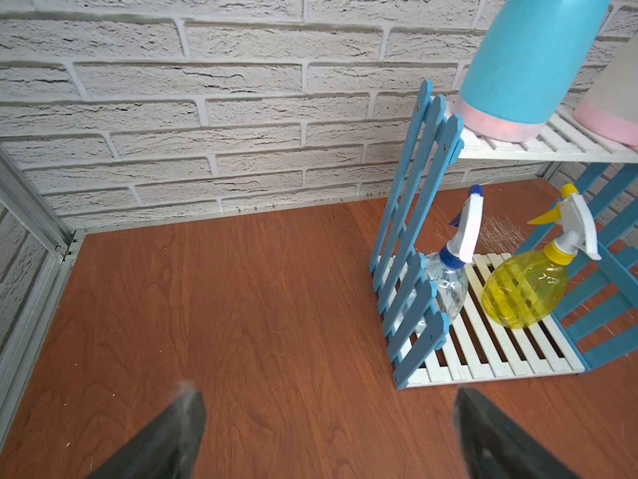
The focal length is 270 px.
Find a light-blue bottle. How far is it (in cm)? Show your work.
Position in the image: (527, 62)
Opposite edges: (485, 36), (572, 82)
Apparent size = √((572 - 485)² + (82 - 36)²) = 98 px
Physical size ≈ 7.8 cm
Depth = focal length × physical size / apparent size = 270 × 7.8 / 98 = 21.5 cm
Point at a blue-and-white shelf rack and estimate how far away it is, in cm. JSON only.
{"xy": [565, 142], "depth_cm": 26.0}
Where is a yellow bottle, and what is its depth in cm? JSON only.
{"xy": [525, 288], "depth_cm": 38.6}
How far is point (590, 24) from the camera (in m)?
0.19
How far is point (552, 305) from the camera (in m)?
0.38
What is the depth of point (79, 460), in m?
0.30
